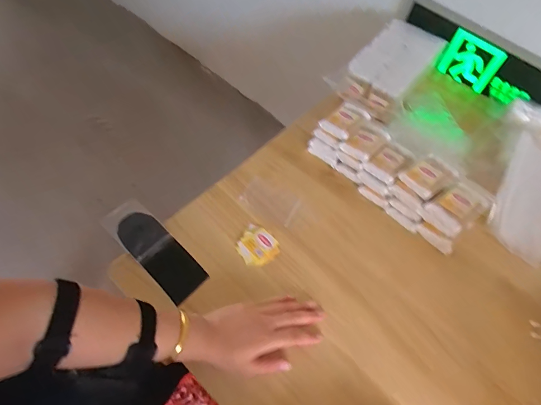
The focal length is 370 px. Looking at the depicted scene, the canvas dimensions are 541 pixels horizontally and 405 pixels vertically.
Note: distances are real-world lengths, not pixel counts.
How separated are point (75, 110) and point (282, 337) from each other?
0.830m

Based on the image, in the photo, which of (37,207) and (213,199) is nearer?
(213,199)

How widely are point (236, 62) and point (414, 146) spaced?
0.576 m

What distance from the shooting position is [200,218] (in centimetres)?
60.8

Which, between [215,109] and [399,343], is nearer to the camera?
[399,343]

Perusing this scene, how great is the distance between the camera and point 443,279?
0.617 metres

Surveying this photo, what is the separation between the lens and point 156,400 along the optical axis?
1.840 feet

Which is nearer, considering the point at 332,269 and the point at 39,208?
the point at 332,269

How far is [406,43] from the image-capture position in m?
0.718

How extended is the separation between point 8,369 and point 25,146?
93.0 cm

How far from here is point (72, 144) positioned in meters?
1.061

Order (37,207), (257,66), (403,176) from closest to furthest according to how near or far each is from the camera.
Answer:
1. (403,176)
2. (257,66)
3. (37,207)

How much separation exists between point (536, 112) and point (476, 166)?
0.552 ft

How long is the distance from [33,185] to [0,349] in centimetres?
101.4

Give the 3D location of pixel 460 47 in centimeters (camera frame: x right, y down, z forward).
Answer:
(38.7, -31.5, 74.5)

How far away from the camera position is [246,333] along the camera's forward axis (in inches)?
18.68

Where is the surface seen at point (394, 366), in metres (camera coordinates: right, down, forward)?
(0.195, 0.258, 0.574)

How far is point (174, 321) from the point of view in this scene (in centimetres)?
44.6

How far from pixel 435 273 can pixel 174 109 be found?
78.5 cm

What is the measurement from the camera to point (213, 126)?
116.2cm

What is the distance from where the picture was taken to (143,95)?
3.054 feet

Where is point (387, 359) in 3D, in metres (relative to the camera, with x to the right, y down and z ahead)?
(0.184, 0.249, 0.580)

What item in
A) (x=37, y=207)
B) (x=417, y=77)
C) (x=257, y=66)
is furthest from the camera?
(x=37, y=207)
